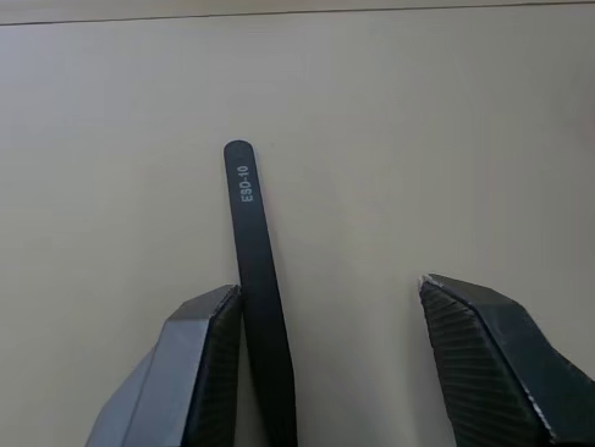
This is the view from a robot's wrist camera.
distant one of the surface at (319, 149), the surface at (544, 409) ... the surface at (319, 149)
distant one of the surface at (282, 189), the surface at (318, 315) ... the surface at (282, 189)
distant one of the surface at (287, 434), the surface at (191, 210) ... the surface at (191, 210)
